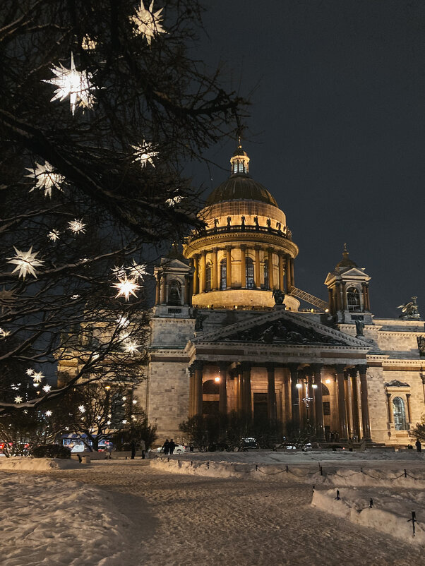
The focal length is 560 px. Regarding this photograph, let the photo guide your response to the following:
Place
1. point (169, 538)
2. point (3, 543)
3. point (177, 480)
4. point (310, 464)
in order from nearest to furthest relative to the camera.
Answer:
point (3, 543) < point (169, 538) < point (177, 480) < point (310, 464)

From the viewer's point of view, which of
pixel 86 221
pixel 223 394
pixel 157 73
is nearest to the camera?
pixel 157 73

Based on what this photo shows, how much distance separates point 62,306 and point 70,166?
614 centimetres

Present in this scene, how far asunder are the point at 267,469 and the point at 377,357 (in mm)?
41231

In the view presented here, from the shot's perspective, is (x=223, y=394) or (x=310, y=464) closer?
(x=310, y=464)

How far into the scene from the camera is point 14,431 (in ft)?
144

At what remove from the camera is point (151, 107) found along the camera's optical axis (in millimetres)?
6648

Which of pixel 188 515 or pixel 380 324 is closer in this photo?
pixel 188 515

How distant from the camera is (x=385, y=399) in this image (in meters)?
61.2

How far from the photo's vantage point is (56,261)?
1258 cm

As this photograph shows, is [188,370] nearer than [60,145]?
No

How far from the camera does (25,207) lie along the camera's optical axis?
39.9 feet

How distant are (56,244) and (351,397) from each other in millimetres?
49473

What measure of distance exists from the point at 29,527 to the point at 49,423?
38.8 meters

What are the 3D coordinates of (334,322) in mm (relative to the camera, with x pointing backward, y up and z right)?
(-64625, -4497, 13977)

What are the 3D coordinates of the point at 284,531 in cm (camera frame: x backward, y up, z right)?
(-1077, -476, 138)

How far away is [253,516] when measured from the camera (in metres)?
12.6

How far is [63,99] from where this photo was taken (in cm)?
706

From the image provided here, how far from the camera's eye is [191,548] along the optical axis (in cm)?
941

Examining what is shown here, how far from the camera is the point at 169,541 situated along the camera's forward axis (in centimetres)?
986

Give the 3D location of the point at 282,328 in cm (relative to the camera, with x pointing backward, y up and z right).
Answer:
(-5538, -448, 684)

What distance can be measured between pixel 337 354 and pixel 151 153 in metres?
50.3

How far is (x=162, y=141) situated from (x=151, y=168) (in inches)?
45.5
